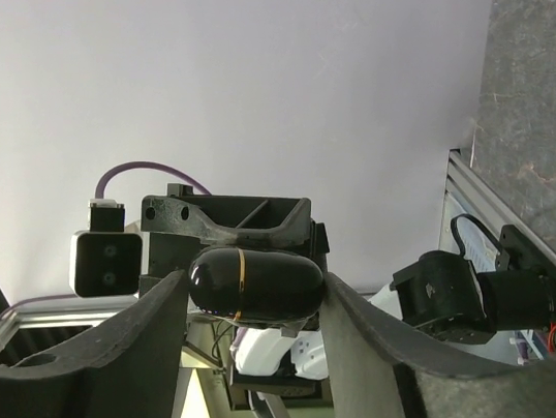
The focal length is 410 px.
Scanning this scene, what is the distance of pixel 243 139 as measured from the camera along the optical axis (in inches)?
26.68

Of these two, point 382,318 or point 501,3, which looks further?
point 501,3

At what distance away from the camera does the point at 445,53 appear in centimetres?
61.2

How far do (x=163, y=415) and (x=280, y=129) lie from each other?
60.4 cm

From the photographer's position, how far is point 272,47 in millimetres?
610

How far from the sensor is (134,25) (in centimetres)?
59.3

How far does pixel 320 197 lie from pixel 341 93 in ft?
0.599

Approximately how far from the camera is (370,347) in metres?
0.078

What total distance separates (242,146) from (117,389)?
2.083 ft

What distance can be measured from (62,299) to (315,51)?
70.8cm

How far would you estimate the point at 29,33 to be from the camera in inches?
23.42

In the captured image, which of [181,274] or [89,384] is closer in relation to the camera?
[89,384]

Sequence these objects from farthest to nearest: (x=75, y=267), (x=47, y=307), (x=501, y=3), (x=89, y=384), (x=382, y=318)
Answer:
(x=47, y=307) → (x=501, y=3) → (x=75, y=267) → (x=382, y=318) → (x=89, y=384)

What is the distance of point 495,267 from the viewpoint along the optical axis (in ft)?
1.731

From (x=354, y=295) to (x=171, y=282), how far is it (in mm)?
55

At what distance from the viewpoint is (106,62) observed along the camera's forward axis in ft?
2.022

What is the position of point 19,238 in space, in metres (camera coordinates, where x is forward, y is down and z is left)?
(0.775, 0.058, 0.516)

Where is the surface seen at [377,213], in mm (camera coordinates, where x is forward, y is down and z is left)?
(744, 9, -181)

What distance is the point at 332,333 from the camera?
0.111 m

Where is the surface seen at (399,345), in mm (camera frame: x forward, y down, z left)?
(78, 26, -23)

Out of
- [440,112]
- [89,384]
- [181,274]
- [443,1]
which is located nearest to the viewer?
[89,384]

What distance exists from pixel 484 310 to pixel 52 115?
68.2 centimetres

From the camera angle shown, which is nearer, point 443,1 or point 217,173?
point 443,1
